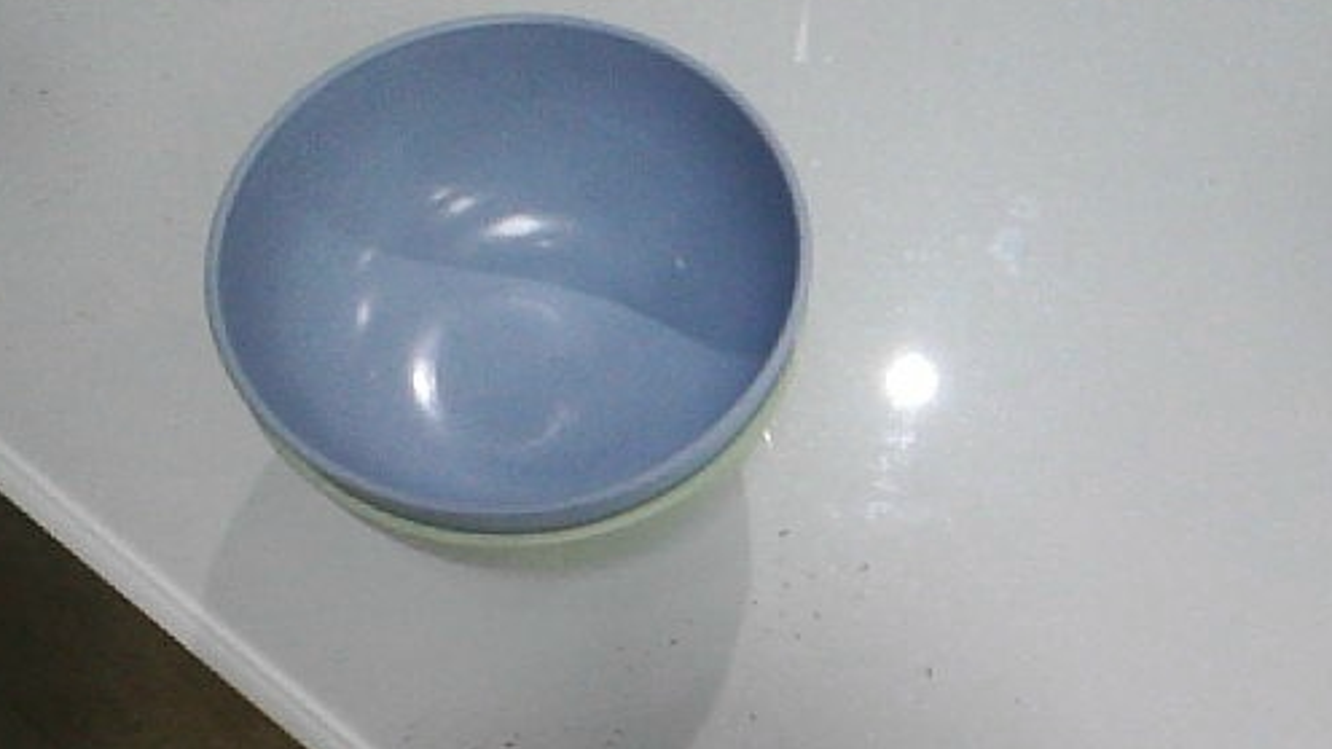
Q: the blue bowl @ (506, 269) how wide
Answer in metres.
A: The blue bowl @ (506, 269): about 0.132 m.
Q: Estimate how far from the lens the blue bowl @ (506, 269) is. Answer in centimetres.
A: About 35.9 cm from the camera.
